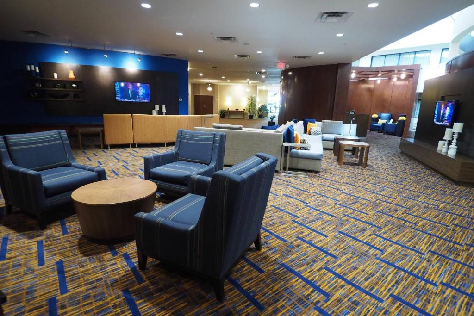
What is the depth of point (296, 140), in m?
4.92
